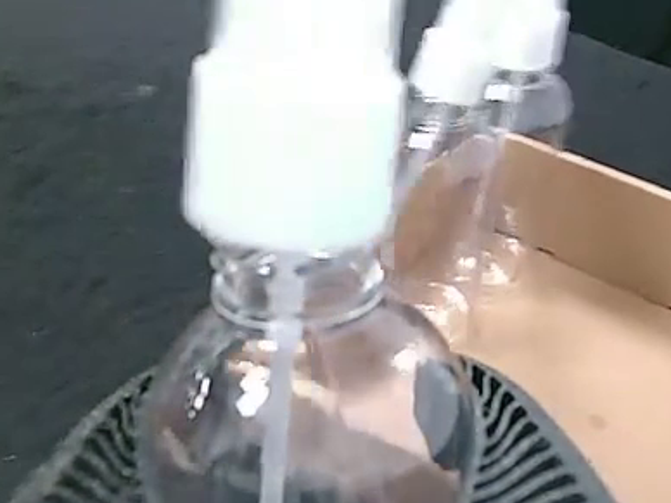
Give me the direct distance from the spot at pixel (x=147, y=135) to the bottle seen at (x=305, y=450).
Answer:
30.8 cm
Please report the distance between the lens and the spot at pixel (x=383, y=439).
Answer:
9.7 cm
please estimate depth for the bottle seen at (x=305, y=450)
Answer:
9.5 cm
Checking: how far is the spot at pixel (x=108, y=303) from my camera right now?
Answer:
31.0 cm
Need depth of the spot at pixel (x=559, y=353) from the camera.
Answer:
29.9 cm
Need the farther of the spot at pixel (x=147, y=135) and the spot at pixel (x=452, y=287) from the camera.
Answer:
the spot at pixel (x=147, y=135)
